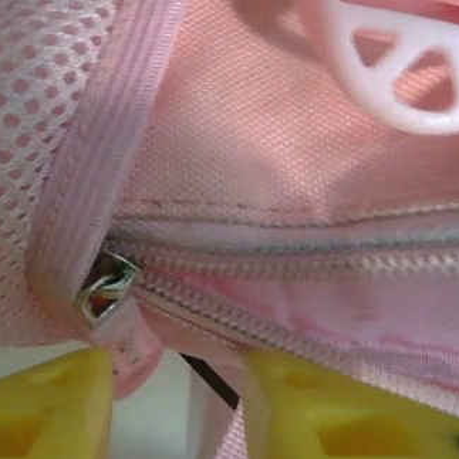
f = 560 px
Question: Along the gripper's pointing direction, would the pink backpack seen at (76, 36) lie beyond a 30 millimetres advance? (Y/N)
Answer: N

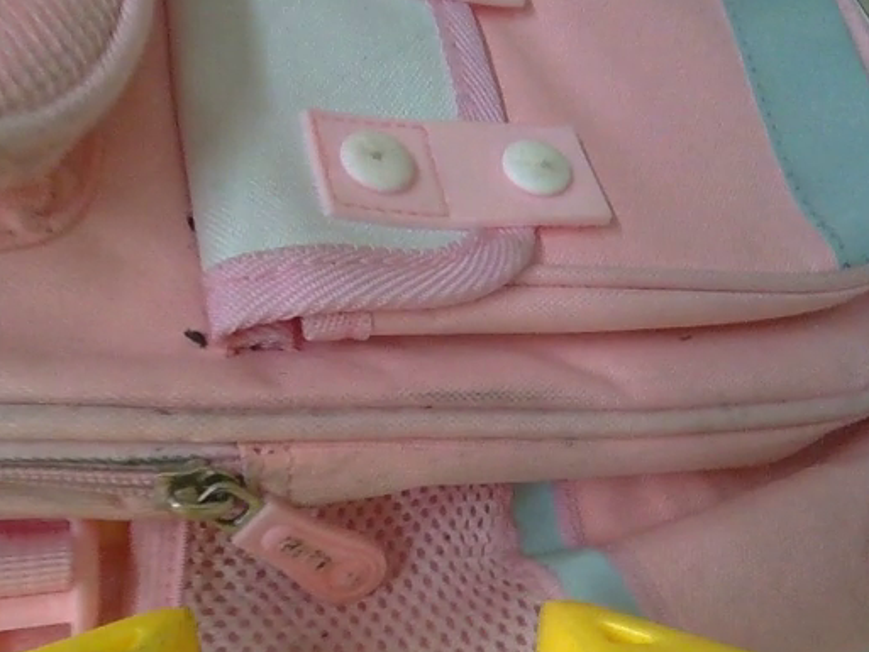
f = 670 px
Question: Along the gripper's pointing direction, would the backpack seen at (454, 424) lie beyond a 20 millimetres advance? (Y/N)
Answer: Y

